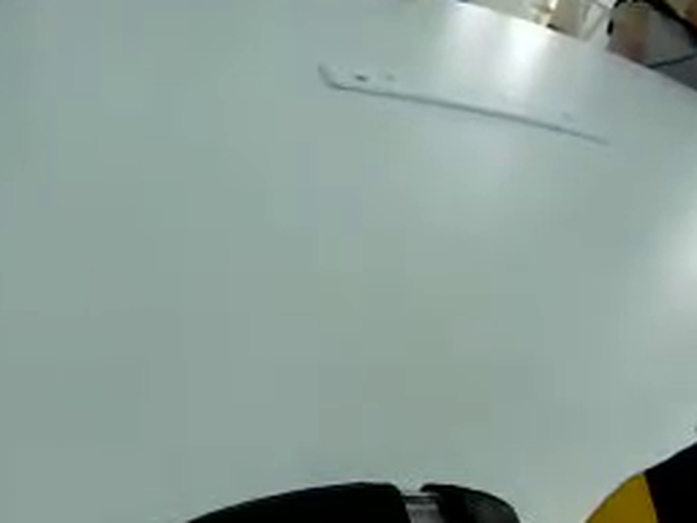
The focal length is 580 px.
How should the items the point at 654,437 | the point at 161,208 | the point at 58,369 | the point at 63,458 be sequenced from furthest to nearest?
the point at 161,208, the point at 654,437, the point at 58,369, the point at 63,458

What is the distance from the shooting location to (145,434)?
170 millimetres

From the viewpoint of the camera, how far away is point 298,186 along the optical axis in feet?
1.033

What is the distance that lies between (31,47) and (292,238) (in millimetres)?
326

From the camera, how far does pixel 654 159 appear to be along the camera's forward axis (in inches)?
22.78

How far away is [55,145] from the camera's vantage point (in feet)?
0.964

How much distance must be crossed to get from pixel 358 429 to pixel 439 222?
15.8 cm

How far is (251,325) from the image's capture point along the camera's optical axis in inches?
8.74

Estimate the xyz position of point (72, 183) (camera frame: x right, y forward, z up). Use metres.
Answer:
(-0.139, 0.269, 0.042)

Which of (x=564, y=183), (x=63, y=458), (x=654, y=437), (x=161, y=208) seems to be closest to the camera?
(x=63, y=458)

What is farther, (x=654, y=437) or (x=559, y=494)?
(x=654, y=437)

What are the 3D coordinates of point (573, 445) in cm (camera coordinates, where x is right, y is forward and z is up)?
(9.2, 21.3, -7.3)

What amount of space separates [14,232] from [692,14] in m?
1.525

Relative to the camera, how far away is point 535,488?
19.2 cm

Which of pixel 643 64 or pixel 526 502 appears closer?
pixel 526 502

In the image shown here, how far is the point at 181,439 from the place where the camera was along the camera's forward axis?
17.3 centimetres

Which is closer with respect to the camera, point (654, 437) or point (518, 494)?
point (518, 494)

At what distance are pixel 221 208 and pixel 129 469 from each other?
0.499 ft

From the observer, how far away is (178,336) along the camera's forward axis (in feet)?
0.682

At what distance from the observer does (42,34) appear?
44.2 centimetres

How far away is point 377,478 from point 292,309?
0.269ft

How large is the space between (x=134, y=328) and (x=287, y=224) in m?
0.102

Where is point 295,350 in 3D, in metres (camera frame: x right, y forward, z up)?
(-0.020, 0.218, -0.033)
